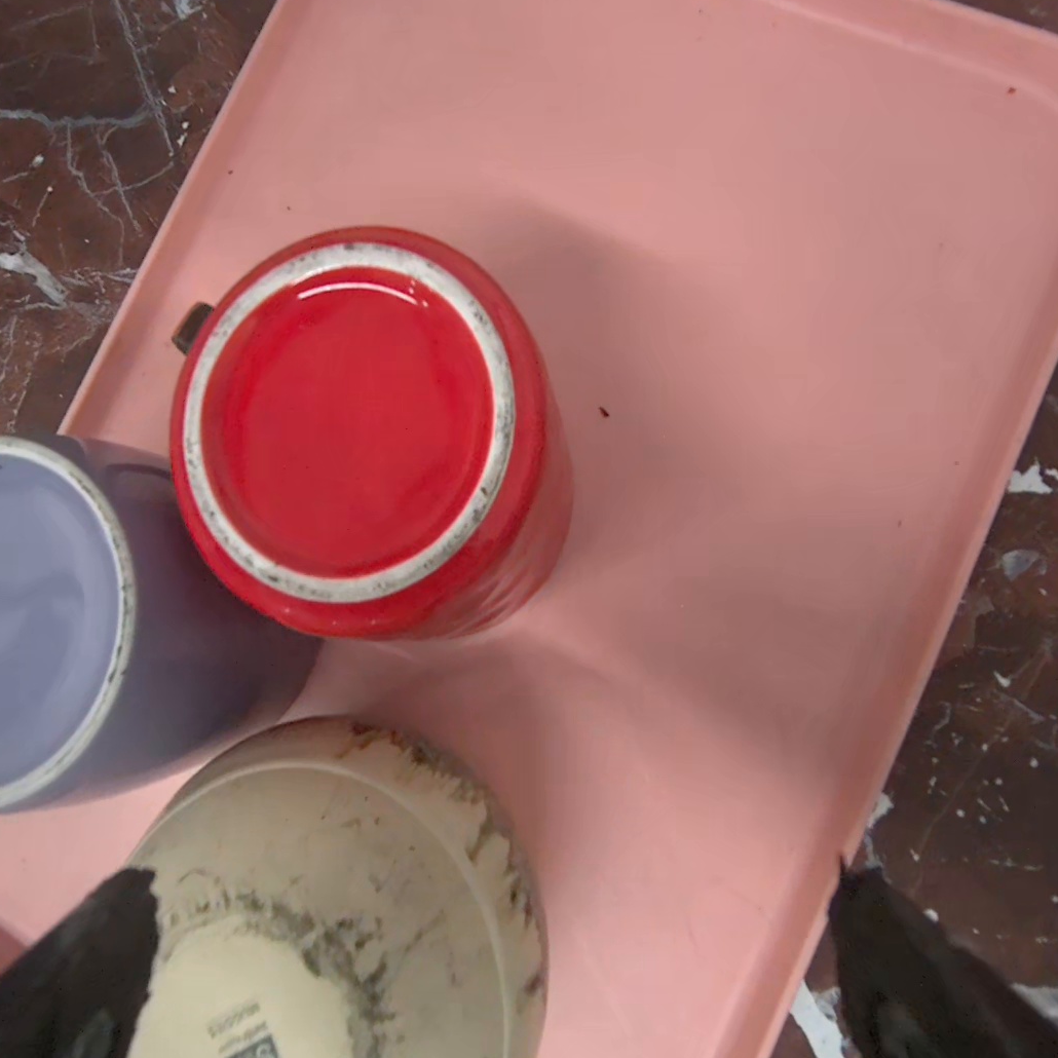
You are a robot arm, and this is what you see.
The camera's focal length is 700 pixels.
<question>Which way must the camera pan, left or right, for the pink tray at [753, 208] to leave the frame without ever passing the middle?</question>
<answer>Left</answer>
<question>Which half of the photo, right or left, would you crop off to keep the cream mug at [336, 953]?</question>
<answer>Right</answer>
